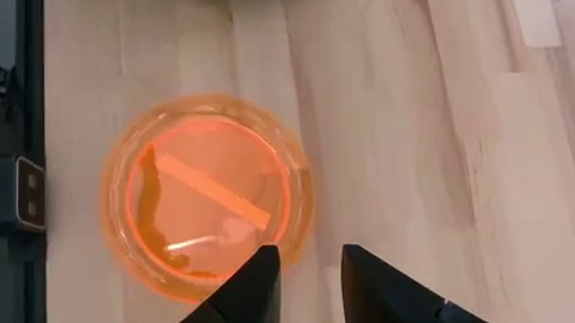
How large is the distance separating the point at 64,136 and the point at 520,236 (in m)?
0.38

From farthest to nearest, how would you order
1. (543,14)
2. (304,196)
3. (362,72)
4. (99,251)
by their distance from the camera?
(543,14) > (362,72) > (304,196) > (99,251)

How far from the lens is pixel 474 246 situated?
37.0 centimetres

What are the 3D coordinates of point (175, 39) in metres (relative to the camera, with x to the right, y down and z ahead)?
(-0.093, -0.100, 0.373)

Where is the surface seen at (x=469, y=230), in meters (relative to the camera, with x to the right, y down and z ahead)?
(0.150, 0.058, 0.373)

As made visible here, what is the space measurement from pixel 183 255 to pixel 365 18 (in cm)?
26.1

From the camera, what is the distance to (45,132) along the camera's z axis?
33.1 centimetres

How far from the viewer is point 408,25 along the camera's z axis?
0.42 m

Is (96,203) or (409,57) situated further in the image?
(409,57)

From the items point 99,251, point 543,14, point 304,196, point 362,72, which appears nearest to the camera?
point 99,251

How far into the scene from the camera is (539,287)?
371mm

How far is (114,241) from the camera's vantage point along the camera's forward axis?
12.44 inches

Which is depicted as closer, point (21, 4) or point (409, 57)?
point (21, 4)

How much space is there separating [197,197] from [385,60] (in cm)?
20.5

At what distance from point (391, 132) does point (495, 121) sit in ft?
0.33

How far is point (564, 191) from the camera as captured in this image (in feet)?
1.32

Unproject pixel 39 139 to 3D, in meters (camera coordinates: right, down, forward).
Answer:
(-0.184, -0.016, 0.328)

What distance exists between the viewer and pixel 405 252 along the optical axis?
0.36 meters

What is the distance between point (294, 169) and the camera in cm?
35.8

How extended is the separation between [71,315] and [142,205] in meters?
0.09

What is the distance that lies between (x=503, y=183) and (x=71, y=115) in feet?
1.18

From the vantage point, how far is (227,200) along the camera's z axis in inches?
13.41
